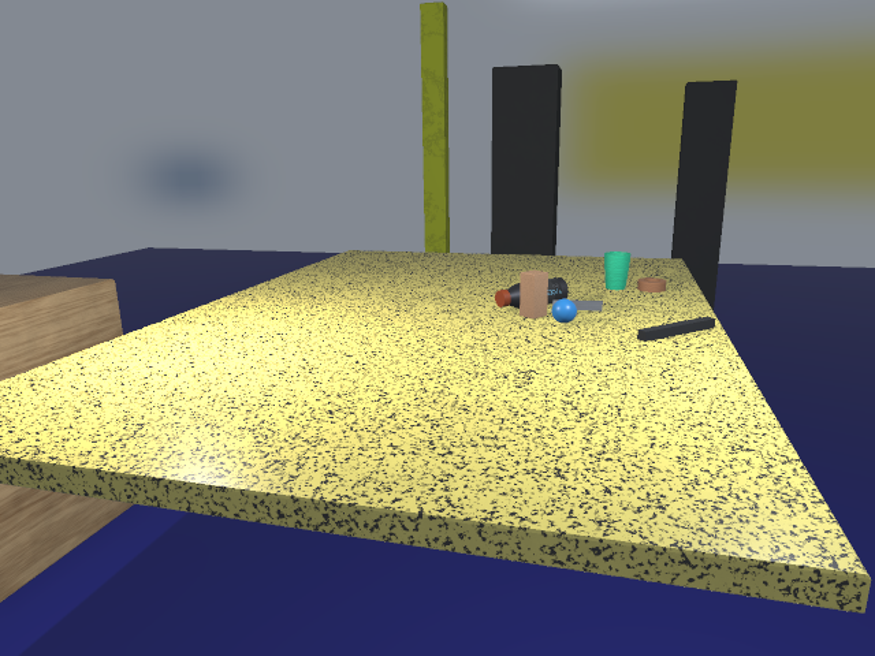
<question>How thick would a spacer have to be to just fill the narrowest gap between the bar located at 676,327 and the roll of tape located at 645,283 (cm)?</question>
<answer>25</answer>
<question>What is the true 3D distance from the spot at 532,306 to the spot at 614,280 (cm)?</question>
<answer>29</answer>
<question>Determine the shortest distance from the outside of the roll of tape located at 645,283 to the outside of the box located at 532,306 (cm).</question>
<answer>29</answer>
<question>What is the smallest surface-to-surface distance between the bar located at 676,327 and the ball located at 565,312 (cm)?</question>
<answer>11</answer>
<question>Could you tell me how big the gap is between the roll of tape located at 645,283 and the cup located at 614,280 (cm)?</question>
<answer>2</answer>
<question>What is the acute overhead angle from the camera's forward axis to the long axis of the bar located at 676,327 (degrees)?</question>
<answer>62</answer>
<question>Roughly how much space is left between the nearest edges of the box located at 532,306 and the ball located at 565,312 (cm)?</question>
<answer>3</answer>
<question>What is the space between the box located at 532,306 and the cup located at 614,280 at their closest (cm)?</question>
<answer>25</answer>
